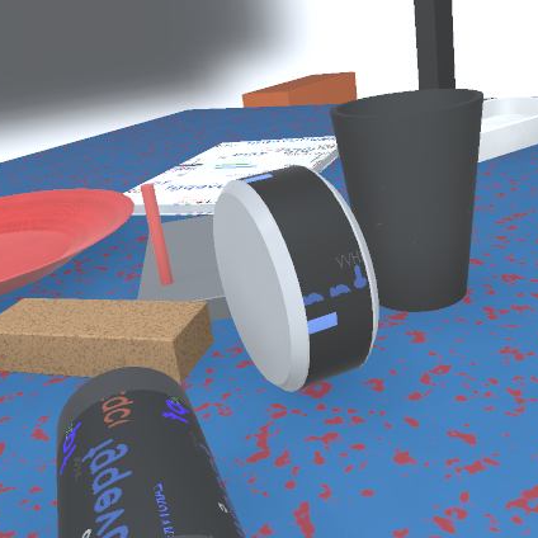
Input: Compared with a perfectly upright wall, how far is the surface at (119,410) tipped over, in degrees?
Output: 90 degrees.
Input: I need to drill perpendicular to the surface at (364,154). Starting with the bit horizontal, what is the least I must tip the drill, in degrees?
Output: 6 degrees.
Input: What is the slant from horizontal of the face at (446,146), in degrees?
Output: 84 degrees.
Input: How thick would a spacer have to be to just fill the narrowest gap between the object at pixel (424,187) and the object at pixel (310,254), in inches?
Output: 1.3 inches.
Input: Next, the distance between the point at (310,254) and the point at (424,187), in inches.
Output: 3.4 inches.
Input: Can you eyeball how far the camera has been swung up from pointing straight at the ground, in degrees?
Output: 68 degrees.
